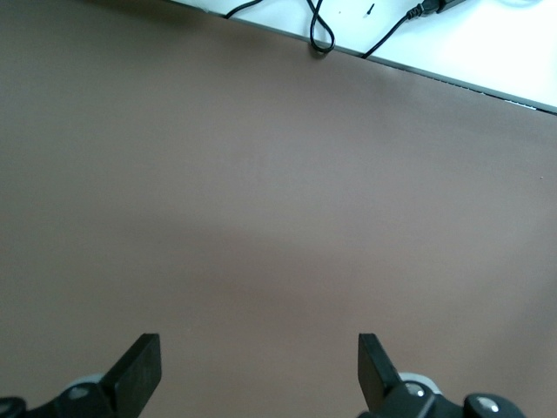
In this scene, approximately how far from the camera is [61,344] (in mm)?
546

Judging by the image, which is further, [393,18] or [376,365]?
[393,18]

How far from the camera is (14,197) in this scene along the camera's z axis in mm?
540

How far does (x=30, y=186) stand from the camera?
0.540 m

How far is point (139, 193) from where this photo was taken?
0.545 m

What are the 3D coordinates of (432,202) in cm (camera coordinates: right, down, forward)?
(25.1, -1.7, 55.8)

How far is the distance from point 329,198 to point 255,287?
18.9cm

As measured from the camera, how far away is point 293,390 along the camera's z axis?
557 mm

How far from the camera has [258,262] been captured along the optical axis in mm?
551

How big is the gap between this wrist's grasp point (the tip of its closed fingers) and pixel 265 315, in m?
0.404

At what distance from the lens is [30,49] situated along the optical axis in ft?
1.762

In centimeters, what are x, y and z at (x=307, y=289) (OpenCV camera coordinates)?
(4.3, 12.6, 55.3)

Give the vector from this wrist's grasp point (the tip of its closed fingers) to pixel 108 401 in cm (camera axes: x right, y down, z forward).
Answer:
(-4.6, -0.1, -5.5)

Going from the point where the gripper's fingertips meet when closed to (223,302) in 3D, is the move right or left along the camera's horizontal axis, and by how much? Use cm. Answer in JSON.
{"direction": "left", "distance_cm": 8.5}

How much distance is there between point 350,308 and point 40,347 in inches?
20.09

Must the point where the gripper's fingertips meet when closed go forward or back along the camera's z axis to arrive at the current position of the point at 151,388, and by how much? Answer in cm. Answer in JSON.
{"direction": "back", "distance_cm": 2.4}

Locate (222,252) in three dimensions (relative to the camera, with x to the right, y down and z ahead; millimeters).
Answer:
(-96, 65, 549)

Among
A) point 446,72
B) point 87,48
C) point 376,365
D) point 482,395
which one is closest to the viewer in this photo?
point 482,395

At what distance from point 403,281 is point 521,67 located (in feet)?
1.390

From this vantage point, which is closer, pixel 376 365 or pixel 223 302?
pixel 376 365

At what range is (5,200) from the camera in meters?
0.540

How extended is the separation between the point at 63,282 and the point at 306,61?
0.537 m

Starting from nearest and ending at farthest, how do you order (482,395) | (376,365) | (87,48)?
(482,395), (376,365), (87,48)

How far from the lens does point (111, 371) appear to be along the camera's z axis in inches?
4.63

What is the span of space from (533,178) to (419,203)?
7.90 inches

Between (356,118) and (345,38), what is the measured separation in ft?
0.464
